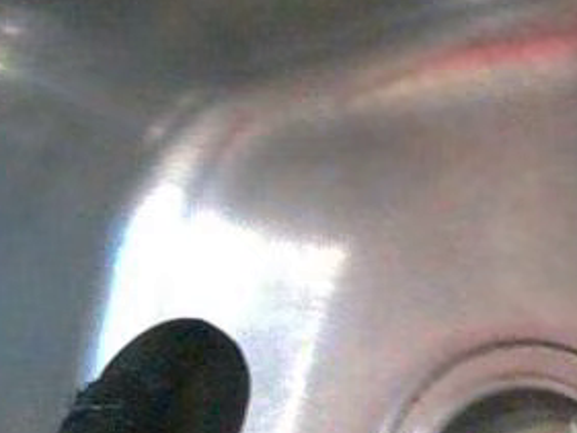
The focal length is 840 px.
In camera coordinates, the spot at (109, 327) has a depth of 33 centimeters.
Seen from the camera, the spot at (44, 216) lies at a depth of 31 centimeters.
The vector from the spot at (306, 189) to the spot at (218, 267) has a length of 5 centimeters.
The direct distance between the spot at (109, 327) and the spot at (44, 216) works out to 5 centimeters.
